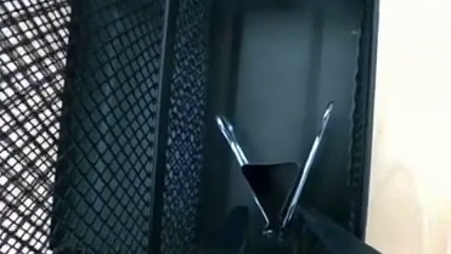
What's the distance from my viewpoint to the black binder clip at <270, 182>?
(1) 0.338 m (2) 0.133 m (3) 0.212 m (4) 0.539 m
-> 2
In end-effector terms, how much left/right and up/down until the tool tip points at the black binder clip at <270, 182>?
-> Right 0.005 m and up 0.002 m.
